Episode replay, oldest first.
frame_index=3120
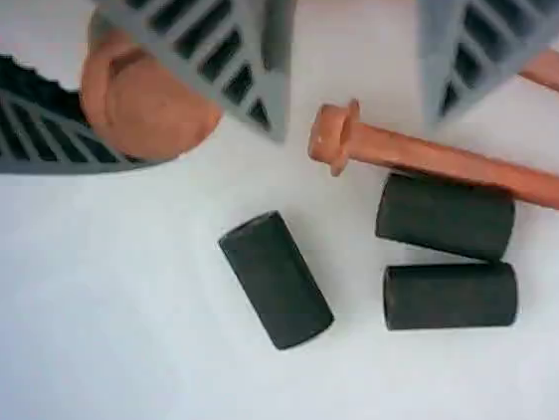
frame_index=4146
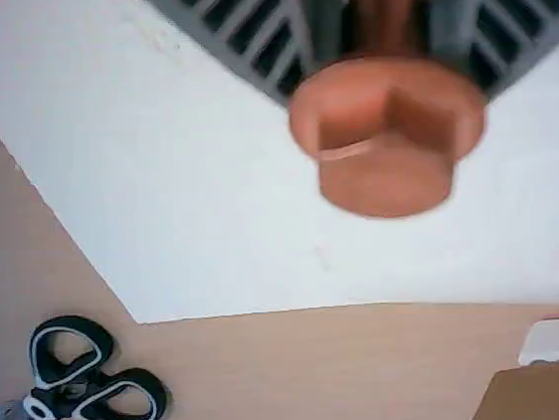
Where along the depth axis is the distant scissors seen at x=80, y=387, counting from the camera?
Around 220 millimetres

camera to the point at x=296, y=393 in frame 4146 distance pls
Around 240 millimetres

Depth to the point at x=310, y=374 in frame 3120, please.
Around 245 millimetres

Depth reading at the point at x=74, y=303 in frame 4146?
Around 231 millimetres

